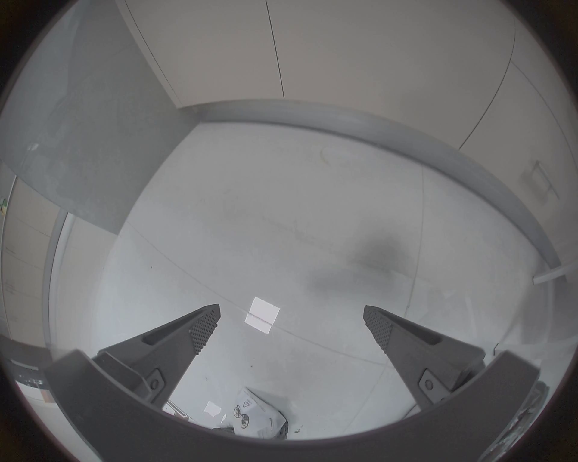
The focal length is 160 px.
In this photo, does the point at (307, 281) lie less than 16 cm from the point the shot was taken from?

No.

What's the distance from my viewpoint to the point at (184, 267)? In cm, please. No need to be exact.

28 cm.

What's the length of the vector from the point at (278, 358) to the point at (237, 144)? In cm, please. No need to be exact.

51 cm.

